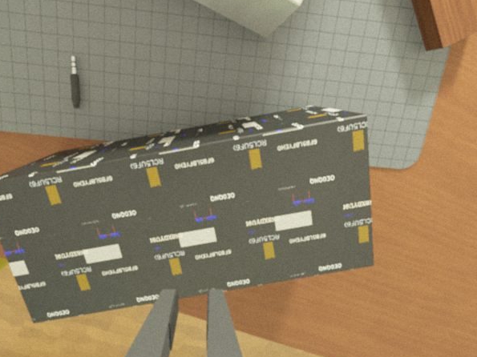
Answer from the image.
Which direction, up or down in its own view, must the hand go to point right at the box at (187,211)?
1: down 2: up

2

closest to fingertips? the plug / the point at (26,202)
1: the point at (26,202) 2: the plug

1

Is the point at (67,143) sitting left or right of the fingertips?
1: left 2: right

1

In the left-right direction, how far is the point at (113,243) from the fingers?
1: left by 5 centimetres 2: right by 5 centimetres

1

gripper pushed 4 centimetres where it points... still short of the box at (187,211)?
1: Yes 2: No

1

